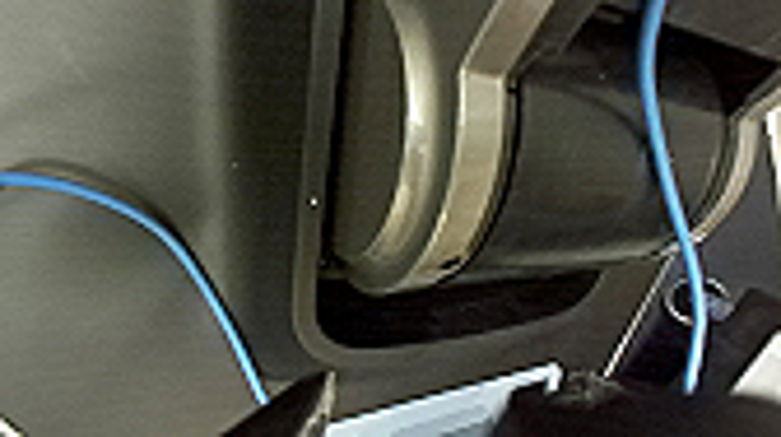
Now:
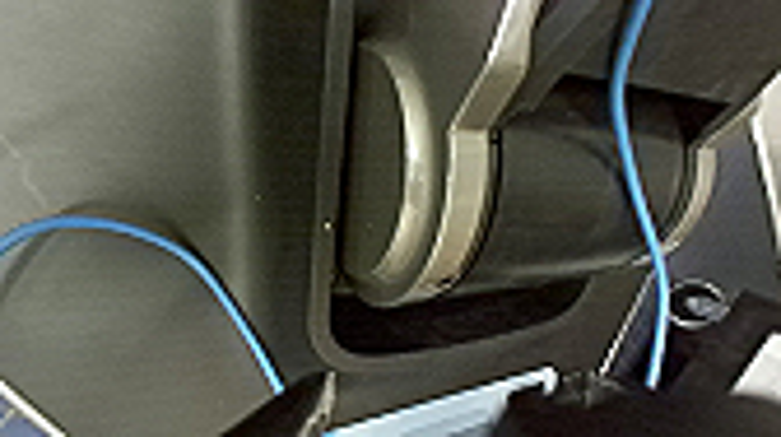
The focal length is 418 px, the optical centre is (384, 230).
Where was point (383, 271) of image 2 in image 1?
[377, 252]
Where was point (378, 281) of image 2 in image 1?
[371, 263]
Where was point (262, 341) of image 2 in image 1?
[243, 336]
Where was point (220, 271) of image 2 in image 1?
[197, 252]
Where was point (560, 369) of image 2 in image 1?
[564, 365]
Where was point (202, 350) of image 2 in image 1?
[174, 339]
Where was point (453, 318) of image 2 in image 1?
[454, 309]
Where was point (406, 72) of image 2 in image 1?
[407, 13]
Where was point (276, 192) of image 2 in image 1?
[258, 162]
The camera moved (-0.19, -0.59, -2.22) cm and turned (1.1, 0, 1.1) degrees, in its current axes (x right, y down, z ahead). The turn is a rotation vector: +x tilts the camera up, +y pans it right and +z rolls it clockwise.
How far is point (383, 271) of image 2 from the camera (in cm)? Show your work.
Match in image 1: (377, 252)
Lens distortion: small
Corrected for the turn = (377, 252) rotated by (-1.1, 0, -1.1) degrees = (377, 260)
Disparity in y = 260 - 271 = -11 px
Pixels from centre = 260 - 230 = 30 px
Depth = (focal length × move down - pixels from centre × move ahead) / disparity = (418 × (-0.59) - 30 × (-2.22)) / (-11) = (-246.62 - (-66.6)) / (-11) = -180.02 / (-11) = 16.4 cm
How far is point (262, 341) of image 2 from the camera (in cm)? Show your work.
Match in image 1: (243, 336)
Lens distortion: small
Corrected for the turn = (243, 336) rotated by (-1.1, 0, -1.1) degrees = (244, 347)
Disparity in x = 244 - 262 = -18 px
Pixels from centre = 244 - 384 = -140 px
Depth = (focal length × move right - pixels from centre × move ahead) / disparity = (418 × (-0.19) - (-140) × (-2.22)) / (-18) = (-79.42 - 310.8) / (-18) = -390.22 / (-18) = 21.7 cm
